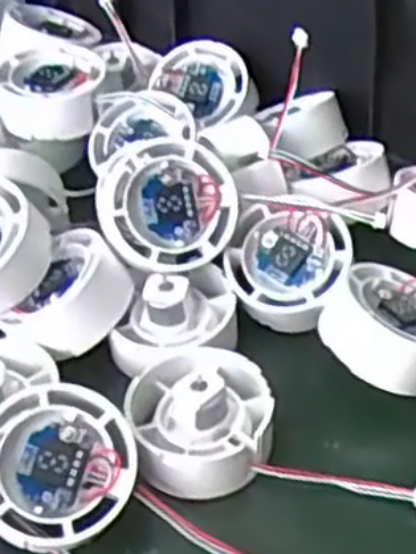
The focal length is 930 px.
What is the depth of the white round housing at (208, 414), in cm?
35.6
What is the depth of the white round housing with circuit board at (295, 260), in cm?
39.7
